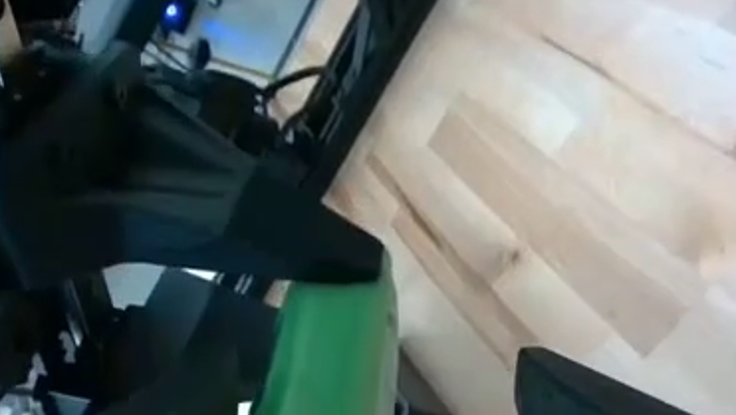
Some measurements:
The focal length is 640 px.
### How far is the point at (338, 62) located from the point at (498, 366)? Report lengths in m. Roughly is fine. Number only.
0.30

### Could you tell me how far apart the point at (243, 90) and the point at (2, 58) really are? Report lengths in m. Roughly is fine. Number only.
0.39

### Which has the lower depth value, the point at (169, 334) or the point at (243, 90)?
point at (169, 334)

### Can you tell how far the point at (498, 366) is from the camera? Report lengths in m. Roughly is fine. Number only.
0.35

### Measure the straight-line distance from the point at (237, 225) to the point at (38, 203). Report lengths in m. Roughly is fine. Number only.
0.04

### Is the point at (38, 203) located more distant from the camera compared to the point at (338, 62)? (yes/no)
No

### depth of the point at (237, 225)
Report lengths in m. Roughly is fine. Number only.
0.13

### What is the distance between the camera and the point at (2, 58)? Report lengths in m. Roughly is fine. Number only.
0.13

